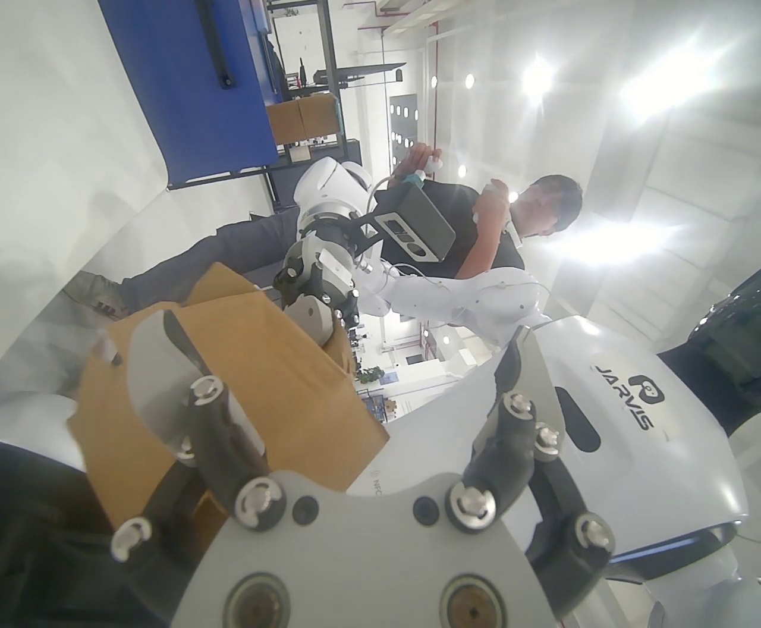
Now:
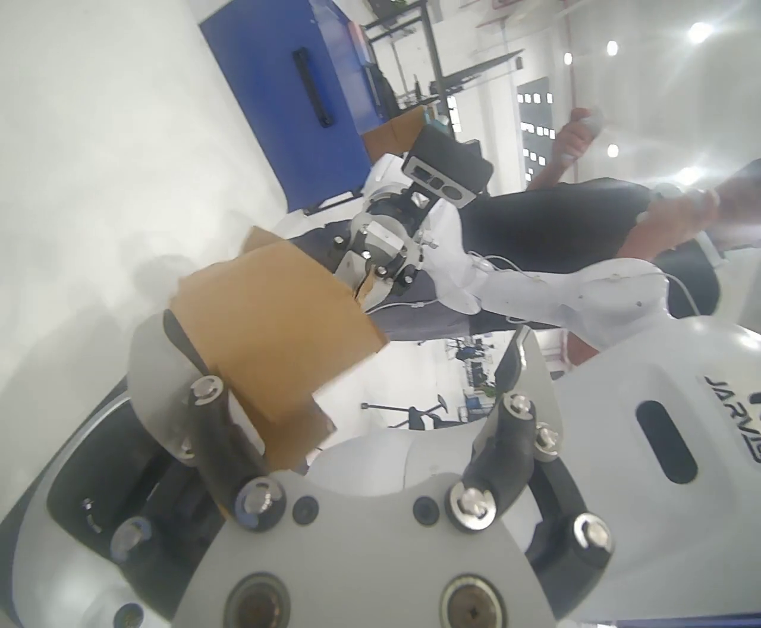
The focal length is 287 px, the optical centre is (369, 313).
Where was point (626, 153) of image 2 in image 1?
[472, 175]
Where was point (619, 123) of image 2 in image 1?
[468, 149]
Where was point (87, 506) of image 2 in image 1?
out of view
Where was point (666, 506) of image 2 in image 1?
[581, 471]
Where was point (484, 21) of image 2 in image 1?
[366, 25]
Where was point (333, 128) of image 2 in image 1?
[234, 91]
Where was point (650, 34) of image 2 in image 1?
[501, 75]
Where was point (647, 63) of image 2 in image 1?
[495, 101]
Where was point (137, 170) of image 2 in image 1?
out of view
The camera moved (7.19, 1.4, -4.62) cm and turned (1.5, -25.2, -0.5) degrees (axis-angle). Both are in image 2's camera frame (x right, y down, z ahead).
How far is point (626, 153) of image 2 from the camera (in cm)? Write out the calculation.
Same point in image 1: (472, 175)
Lens distortion: too large to triangulate
Depth by eye ≈ 382.0 cm
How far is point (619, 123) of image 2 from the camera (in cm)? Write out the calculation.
Same point in image 1: (468, 149)
Lens distortion: too large to triangulate
Depth by eye ≈ 387.6 cm
